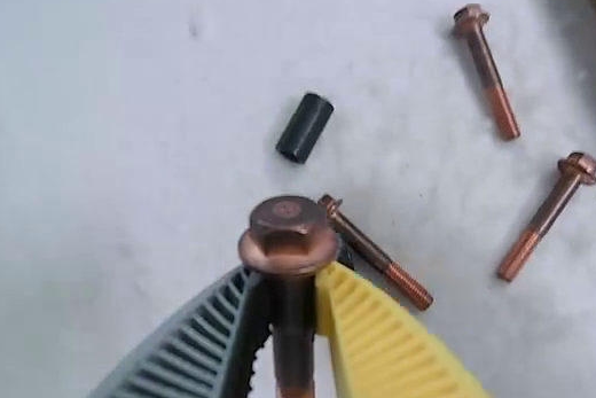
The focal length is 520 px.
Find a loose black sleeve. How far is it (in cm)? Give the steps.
Position in the image: (304, 125)
Edges: (288, 158), (321, 97)
Size in the image = √((321 - 288)² + (158 - 97)²) = 69 px
Real size ≈ 3.8 cm
Depth = focal length · real size / size in the image = 520 · 3.8 / 69 = 28.6 cm
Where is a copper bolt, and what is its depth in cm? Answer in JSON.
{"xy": [284, 337], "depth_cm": 12.4}
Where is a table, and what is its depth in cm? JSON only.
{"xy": [409, 84], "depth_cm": 29.0}
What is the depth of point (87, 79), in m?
0.310
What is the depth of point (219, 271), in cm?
27.3
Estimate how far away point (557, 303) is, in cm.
25.3
